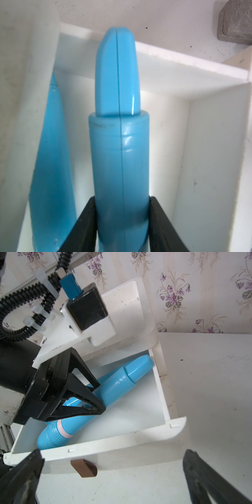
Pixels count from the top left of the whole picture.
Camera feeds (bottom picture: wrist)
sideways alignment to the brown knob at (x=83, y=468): Left: 3.5 cm
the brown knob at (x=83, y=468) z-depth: 17.8 cm
